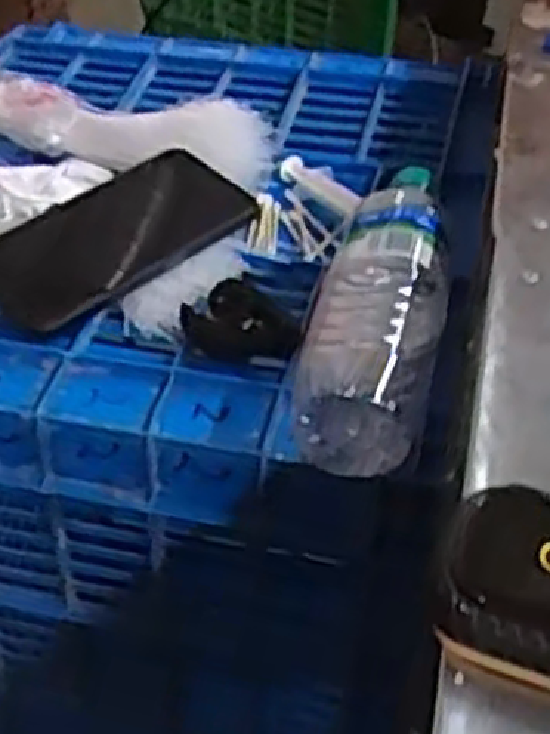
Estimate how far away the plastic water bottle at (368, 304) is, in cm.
58.9
